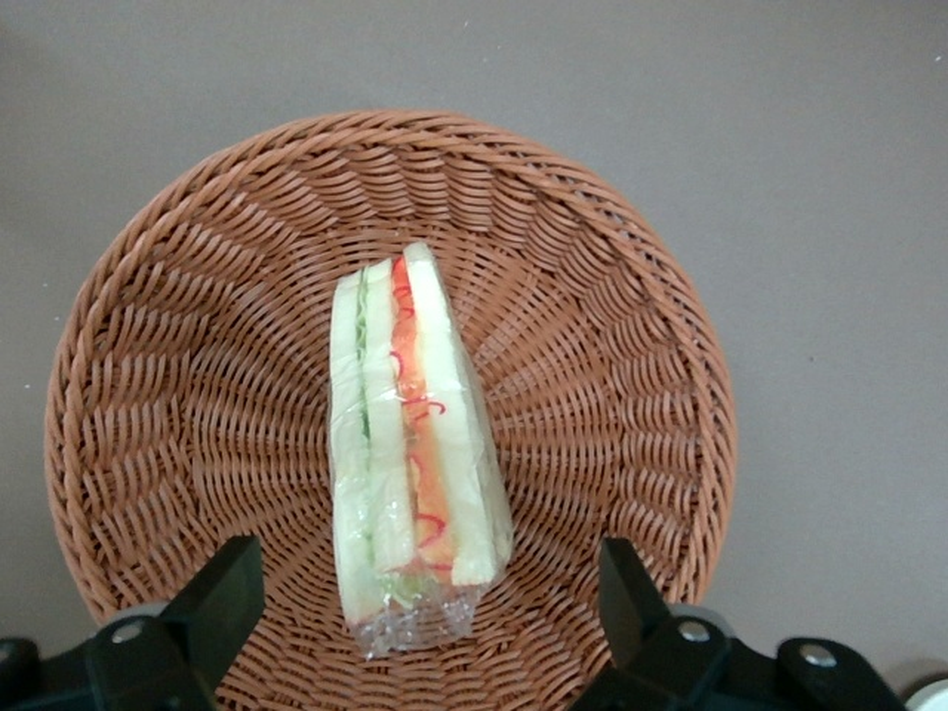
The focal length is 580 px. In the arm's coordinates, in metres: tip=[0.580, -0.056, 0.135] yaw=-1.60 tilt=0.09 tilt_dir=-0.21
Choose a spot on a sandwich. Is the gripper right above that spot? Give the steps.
Sandwich: pixel (415, 461)
Where the gripper would land: (437, 534)
Offset right in the picture ≈ -0.008 m
Offset up in the picture ≈ 0.018 m
Picture right, in the arm's axes = (cos(yaw), sin(yaw)) = (cos(-1.60), sin(-1.60)) = (-0.029, -1.000)
Picture up, in the arm's axes = (-sin(yaw), cos(yaw)) = (1.000, -0.029)
Move = offset right * picture right + offset up * picture up = -0.008 * (-0.029, -1.000) + 0.018 * (1.000, -0.029) = (0.018, 0.007) m
Goal = tip + move = (0.580, -0.056) + (0.018, 0.007) = (0.598, -0.049) m
Distance to move = sqrt(0.018^2 + 0.007^2) = 0.019 m
Lined up (within 0.02 m)? 0.019 < 0.02, so yes
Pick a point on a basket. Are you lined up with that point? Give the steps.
Basket: pixel (148, 371)
Where the gripper would land: (437, 534)
Offset right in the picture ≈ -0.137 m
Offset up in the picture ≈ 0.042 m
Picture right, in the arm's axes = (cos(yaw), sin(yaw)) = (cos(-1.60), sin(-1.60)) = (-0.029, -1.000)
Picture up, in the arm's axes = (-sin(yaw), cos(yaw)) = (1.000, -0.029)
Move = offset right * picture right + offset up * picture up = -0.137 * (-0.029, -1.000) + 0.042 * (1.000, -0.029) = (0.046, 0.136) m
Goal = tip + move = (0.580, -0.056) + (0.046, 0.136) = (0.626, 0.080) m
Distance to move = sqrt(0.046^2 + 0.136^2) = 0.144 m
Lined up (within 0.02 m)? 0.144 >= 0.02, so no
